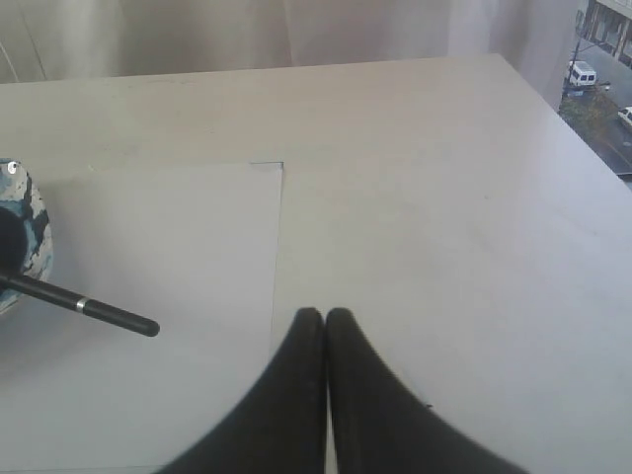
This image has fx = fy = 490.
Does the end effector need a leftward or rightward shift to align with the brush handle? left
how far from the paper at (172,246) are the gripper tips right now
Use centimetres. 29.9
How far does the hand need to go straight ahead to be even with the brush handle in centimetres? 17.3
